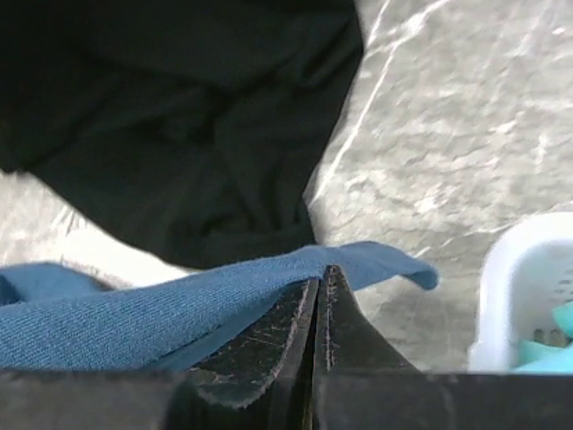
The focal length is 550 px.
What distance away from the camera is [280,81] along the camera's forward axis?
0.37 metres

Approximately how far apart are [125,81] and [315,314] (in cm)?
29.5

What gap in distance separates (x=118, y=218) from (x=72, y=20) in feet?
0.43

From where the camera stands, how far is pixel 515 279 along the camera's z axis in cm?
23.9

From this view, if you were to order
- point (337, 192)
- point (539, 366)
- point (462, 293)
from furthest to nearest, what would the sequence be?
point (337, 192) > point (462, 293) > point (539, 366)

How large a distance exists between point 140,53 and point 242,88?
67 mm

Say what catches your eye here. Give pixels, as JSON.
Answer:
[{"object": "blue fabric", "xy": [164, 311]}]

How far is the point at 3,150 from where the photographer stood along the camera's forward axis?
418mm

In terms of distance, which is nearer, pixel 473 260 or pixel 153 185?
pixel 473 260

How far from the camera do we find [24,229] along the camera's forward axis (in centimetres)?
41.5

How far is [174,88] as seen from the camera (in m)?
0.36

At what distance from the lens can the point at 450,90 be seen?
375 mm

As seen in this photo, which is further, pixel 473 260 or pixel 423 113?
pixel 423 113

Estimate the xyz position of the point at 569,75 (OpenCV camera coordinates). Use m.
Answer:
(0.197, -0.097, 0.360)

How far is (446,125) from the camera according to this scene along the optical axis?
0.37m

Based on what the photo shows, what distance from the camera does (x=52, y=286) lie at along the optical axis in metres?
0.38

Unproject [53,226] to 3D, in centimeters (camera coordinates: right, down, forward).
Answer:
(-16.7, 0.8, 41.0)

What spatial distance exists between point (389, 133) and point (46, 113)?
217 millimetres
